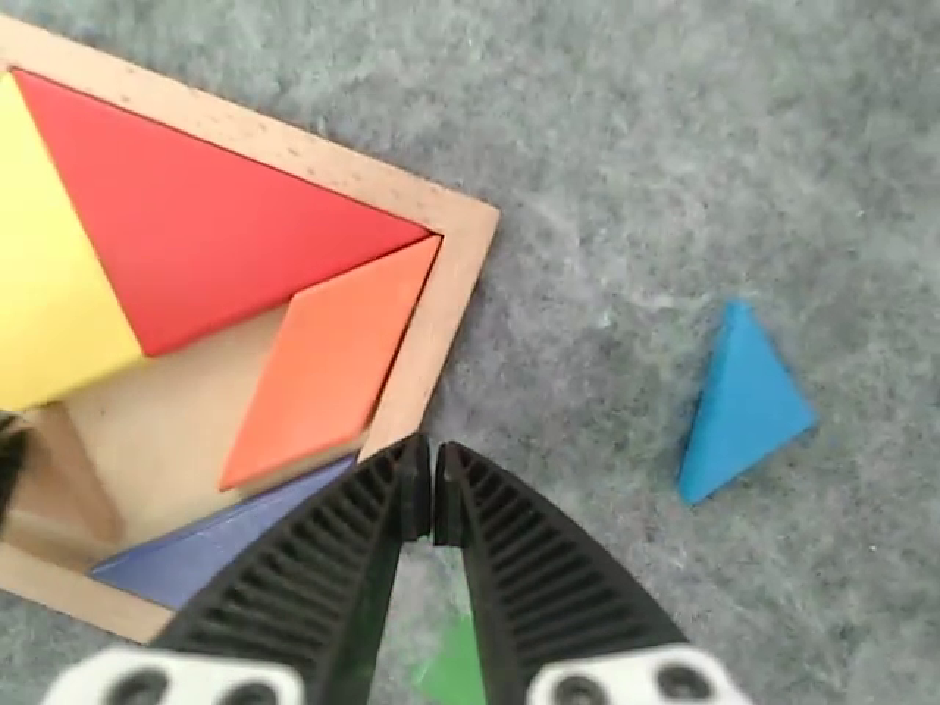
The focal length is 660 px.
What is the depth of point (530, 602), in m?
0.089
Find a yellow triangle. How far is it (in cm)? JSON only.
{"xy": [66, 337], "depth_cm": 14.6}
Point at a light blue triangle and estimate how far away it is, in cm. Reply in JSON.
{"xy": [752, 411], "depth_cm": 14.8}
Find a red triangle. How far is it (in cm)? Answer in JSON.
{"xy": [207, 235], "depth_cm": 14.5}
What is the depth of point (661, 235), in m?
0.153
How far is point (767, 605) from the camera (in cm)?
15.9
